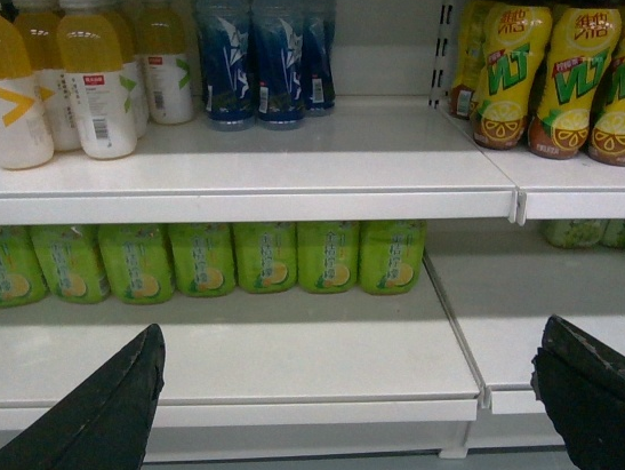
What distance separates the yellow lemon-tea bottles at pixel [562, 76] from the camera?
~534 mm
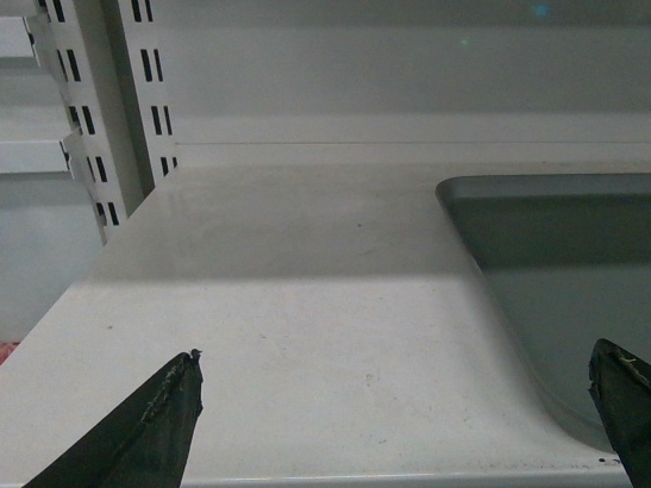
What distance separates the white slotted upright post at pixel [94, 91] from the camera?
~456 mm
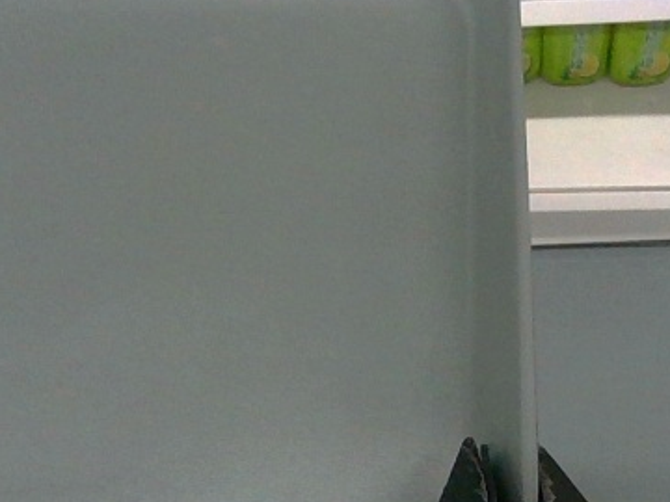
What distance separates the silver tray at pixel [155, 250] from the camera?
~128 mm
